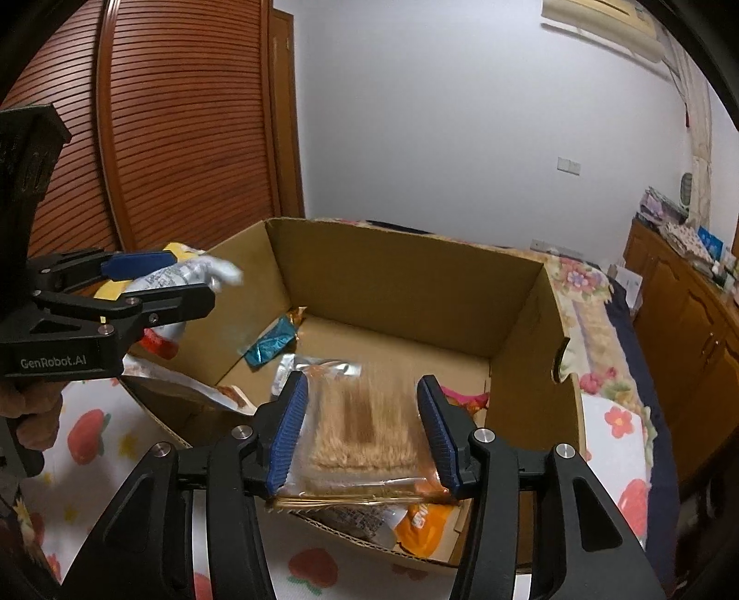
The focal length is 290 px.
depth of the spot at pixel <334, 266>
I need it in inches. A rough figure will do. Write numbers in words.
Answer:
Twelve inches
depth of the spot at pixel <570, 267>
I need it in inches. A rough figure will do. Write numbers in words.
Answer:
Thirty-eight inches
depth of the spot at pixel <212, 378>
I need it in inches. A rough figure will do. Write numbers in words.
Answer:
Ten inches
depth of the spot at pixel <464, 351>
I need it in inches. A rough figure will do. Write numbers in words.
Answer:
Twelve inches
